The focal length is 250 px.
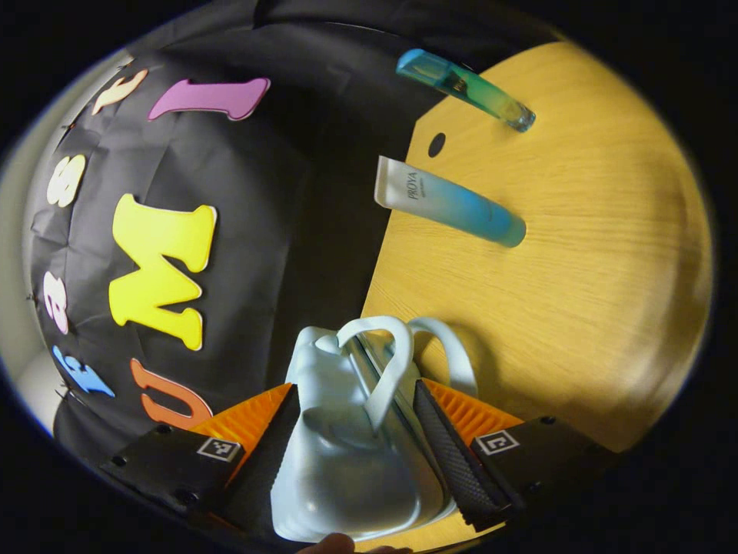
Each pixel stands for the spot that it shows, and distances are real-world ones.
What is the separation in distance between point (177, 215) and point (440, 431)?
1.808 feet

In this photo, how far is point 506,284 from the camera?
0.191 m

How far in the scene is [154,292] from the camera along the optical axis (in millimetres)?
381

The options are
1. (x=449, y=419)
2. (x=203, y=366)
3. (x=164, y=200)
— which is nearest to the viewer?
(x=449, y=419)

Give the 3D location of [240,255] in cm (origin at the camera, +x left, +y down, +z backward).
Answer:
(24.4, -4.8, -41.5)

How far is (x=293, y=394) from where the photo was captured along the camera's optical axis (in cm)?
12.4

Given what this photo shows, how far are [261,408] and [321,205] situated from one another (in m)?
0.407

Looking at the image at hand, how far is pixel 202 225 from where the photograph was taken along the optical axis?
1.264 ft

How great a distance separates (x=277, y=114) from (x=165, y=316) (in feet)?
1.816

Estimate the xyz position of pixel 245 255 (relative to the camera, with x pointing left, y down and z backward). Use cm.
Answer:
(23.3, -4.8, -41.8)

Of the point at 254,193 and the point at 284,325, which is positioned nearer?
the point at 254,193

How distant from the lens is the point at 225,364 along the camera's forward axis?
0.449 meters

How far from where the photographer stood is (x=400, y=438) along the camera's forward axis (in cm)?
11.9

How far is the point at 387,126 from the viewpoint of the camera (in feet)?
1.405

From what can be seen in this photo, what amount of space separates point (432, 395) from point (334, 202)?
41.0 cm

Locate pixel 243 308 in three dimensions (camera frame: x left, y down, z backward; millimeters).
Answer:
(249, 72, -435)

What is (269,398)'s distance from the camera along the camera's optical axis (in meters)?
0.111

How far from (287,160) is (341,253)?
0.236 meters

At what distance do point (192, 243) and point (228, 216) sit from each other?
99mm

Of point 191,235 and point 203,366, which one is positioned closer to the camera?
point 191,235

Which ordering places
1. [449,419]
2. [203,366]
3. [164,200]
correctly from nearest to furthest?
[449,419], [164,200], [203,366]

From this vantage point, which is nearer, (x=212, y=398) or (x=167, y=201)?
(x=167, y=201)

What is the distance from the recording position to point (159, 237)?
0.365 m
